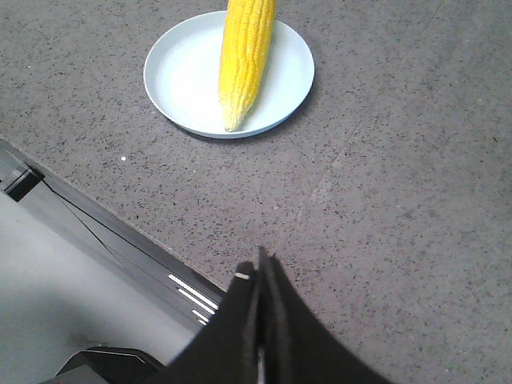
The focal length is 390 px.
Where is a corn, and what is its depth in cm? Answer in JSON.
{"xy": [250, 18], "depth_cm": 41.6}
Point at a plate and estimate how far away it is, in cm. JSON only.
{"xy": [184, 58], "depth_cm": 45.9}
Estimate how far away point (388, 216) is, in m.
0.358
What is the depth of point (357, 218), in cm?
35.7
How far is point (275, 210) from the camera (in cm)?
36.2
